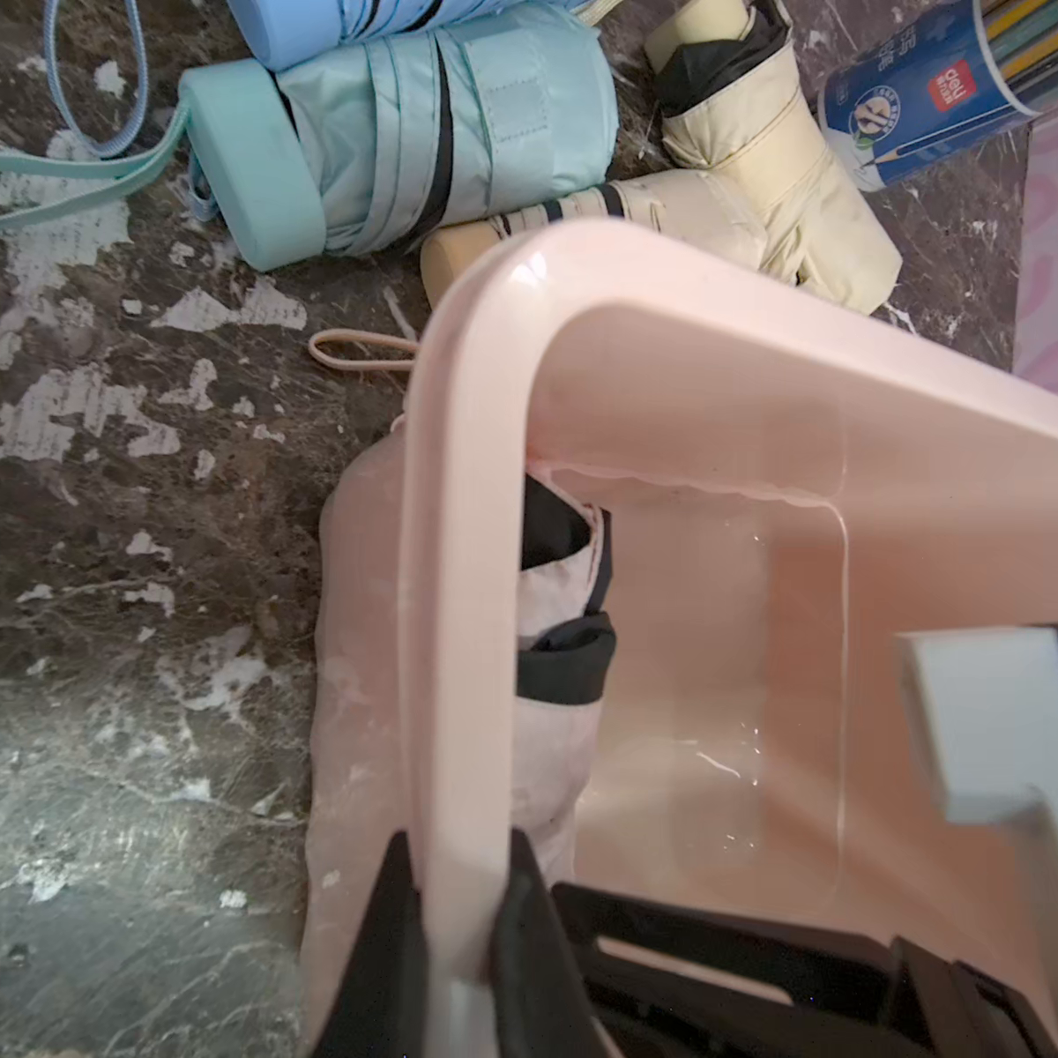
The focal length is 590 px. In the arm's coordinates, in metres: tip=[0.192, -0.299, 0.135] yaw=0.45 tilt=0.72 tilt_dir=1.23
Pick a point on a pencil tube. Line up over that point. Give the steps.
Pencil tube: at (917, 90)
Going straight down, the gripper lands at: (265, 690)
Gap right in the image ≈ 0.283 m
Gap up in the image ≈ 0.245 m
Image right, in the arm's axes = (cos(yaw), sin(yaw)) = (cos(0.45), sin(0.45)) = (0.900, 0.435)
Image up, in the arm's axes = (-sin(yaw), cos(yaw)) = (-0.435, 0.900)
Move = gap right × image right + gap up × image up = 0.283 × (0.900, 0.435) + 0.245 × (-0.435, 0.900) = (0.148, 0.344) m
New position = tip + move = (0.192, -0.299) + (0.148, 0.344) = (0.340, 0.045) m
Distance to move = √(0.148² + 0.344²) = 0.374 m
Lined up already (within 0.02 m)? 0.374 ≥ 0.02, so no
